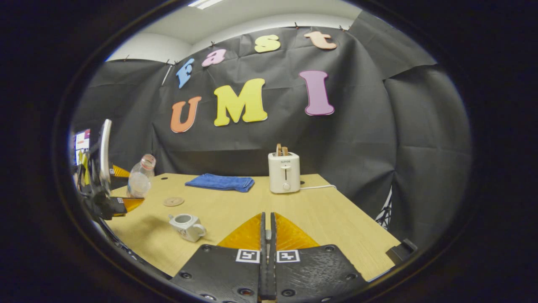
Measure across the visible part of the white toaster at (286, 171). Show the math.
Real span ≈ 12.5 cm
Edge pixels: (269, 173), (300, 171)
Span in pixels = √((300 − 269)² + (173 − 171)²) = 31 px
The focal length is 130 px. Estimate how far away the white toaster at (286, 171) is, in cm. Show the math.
Distance = focal length × real span / span in pixels = 130 × 12.5 / 31 = 52.4 cm
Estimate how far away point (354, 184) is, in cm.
62.9
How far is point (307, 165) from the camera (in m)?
0.755
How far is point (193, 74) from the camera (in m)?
0.829
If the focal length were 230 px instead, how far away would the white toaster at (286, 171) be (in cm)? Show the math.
Distance = focal length × real span / span in pixels = 230 × 12.5 / 31 = 92.7 cm
